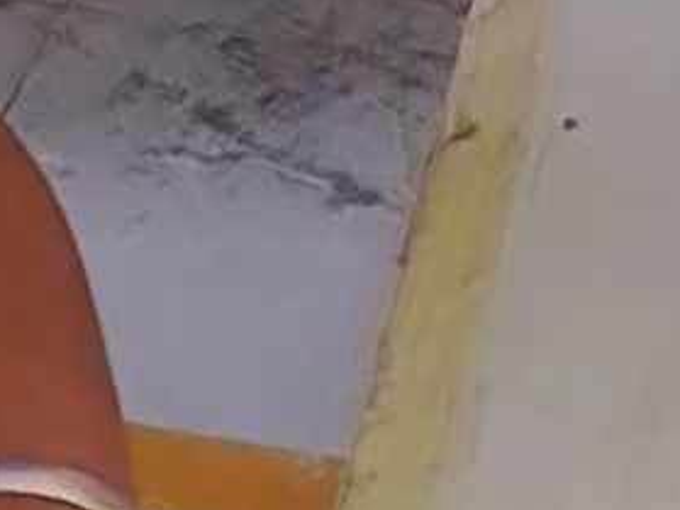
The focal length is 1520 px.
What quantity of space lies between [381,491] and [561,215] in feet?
0.26

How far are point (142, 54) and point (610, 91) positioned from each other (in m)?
1.12

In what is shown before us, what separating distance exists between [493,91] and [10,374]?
0.12m

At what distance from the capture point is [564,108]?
326 millimetres

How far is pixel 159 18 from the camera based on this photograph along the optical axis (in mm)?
1450

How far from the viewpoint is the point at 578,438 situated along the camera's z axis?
280 millimetres

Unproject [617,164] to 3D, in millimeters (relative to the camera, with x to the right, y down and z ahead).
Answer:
(61, -20, 330)

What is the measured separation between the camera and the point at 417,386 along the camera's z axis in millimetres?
282

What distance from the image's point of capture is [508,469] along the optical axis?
0.889ft

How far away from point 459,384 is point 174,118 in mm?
1086

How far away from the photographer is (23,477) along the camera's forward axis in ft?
0.81

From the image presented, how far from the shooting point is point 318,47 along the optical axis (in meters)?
1.40

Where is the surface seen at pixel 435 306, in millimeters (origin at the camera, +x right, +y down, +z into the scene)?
(19, 10, 297)

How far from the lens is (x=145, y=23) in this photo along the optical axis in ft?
4.73

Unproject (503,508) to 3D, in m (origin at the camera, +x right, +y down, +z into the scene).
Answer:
(0.028, 0.044, 0.266)

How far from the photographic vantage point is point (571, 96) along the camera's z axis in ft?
1.07
